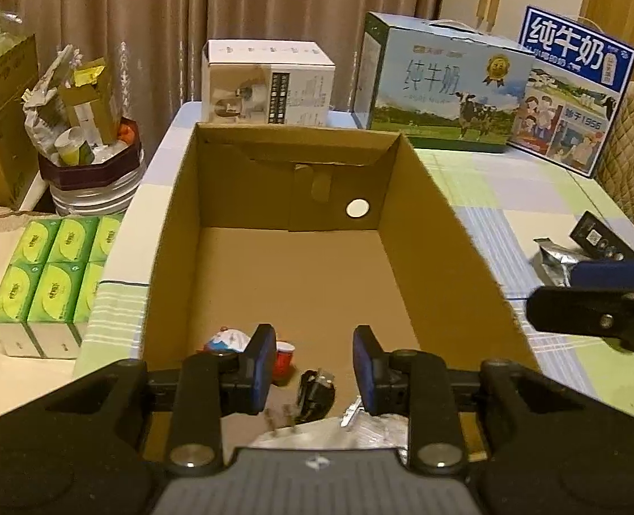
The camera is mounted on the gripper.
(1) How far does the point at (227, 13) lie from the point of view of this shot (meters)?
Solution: 1.306 m
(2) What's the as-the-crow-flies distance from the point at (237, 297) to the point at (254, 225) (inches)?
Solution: 4.1 in
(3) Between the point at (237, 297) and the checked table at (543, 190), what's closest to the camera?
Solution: the point at (237, 297)
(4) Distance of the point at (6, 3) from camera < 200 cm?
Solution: yes
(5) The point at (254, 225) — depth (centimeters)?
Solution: 47.1 cm
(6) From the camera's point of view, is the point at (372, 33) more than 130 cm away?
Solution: no
